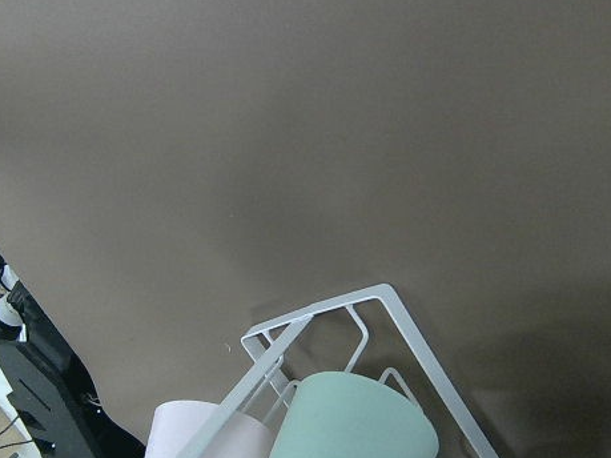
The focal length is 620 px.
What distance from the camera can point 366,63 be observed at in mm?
305

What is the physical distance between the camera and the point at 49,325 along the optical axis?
2.012 feet

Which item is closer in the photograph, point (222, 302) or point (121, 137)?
point (121, 137)

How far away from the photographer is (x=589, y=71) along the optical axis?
257 millimetres

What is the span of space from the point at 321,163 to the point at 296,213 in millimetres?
41

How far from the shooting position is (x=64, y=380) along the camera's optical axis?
0.613m

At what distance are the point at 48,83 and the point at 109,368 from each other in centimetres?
27.7

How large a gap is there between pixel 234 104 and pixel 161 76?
5.3 cm

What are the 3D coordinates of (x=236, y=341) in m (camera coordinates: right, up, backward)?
(-0.052, -0.085, -0.464)

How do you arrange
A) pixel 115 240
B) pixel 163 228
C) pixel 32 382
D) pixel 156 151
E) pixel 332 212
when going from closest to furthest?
pixel 332 212 → pixel 156 151 → pixel 163 228 → pixel 115 240 → pixel 32 382

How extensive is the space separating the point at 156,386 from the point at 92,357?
0.266 feet

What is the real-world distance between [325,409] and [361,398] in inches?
0.68

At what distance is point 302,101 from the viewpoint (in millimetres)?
334

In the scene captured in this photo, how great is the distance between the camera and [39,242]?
0.538 metres

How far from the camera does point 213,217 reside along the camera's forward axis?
0.412m

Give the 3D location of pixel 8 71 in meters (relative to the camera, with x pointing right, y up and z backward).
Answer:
(-0.211, 0.112, -0.446)

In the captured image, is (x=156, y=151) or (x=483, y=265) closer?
(x=483, y=265)

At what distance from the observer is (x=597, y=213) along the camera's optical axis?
28.2cm

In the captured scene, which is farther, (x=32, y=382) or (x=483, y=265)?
(x=32, y=382)

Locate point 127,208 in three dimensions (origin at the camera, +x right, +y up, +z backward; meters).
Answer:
(-0.130, 0.015, -0.454)

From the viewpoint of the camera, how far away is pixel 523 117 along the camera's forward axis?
0.915 ft

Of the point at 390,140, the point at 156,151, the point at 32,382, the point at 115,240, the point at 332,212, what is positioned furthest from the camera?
the point at 32,382

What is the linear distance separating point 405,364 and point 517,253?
11.2cm
